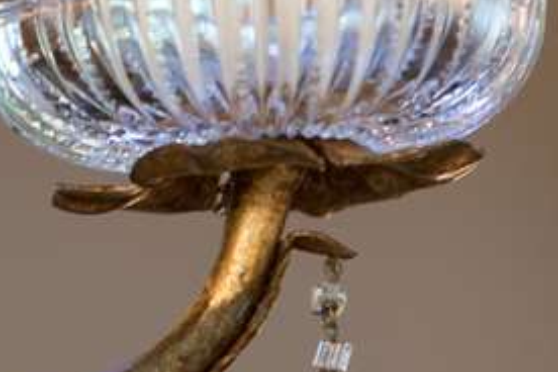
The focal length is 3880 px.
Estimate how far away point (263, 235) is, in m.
0.677
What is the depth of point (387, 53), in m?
0.637
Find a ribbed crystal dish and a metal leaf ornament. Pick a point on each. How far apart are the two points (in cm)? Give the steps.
Ribbed crystal dish: pixel (259, 57), depth ≈ 63.5 cm
Metal leaf ornament: pixel (239, 154), depth ≈ 66.3 cm
Gap across the image ≈ 1.8 cm
Depth gap = 66.3 − 63.5 = 2.8 cm
Total distance = √(gap across the image² + depth gap²) = √(1.8² + 2.8²) = 3.3 cm
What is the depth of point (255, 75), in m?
0.639
